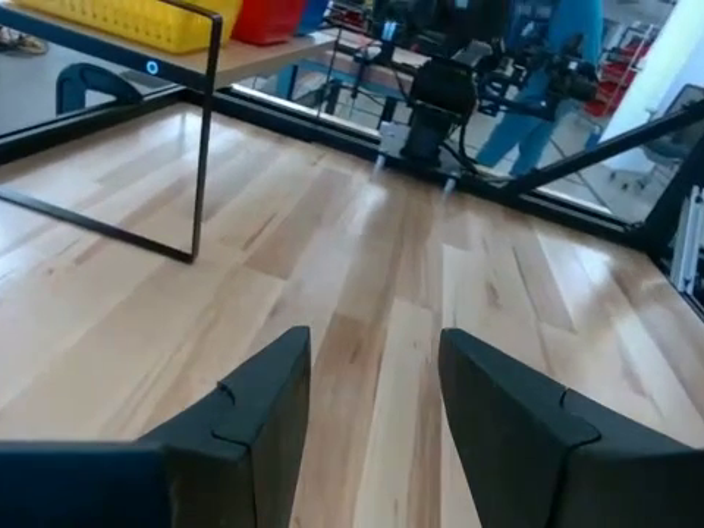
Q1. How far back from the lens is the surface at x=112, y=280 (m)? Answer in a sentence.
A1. The camera sees the surface at x=112, y=280 at a depth of 0.326 m.

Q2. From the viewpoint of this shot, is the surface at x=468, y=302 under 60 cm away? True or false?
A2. True

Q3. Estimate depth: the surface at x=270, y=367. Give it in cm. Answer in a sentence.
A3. From the lens, the surface at x=270, y=367 is about 8.1 cm away.

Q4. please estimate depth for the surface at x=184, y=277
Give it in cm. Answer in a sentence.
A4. From where the picture was taken, the surface at x=184, y=277 is about 35.2 cm away.

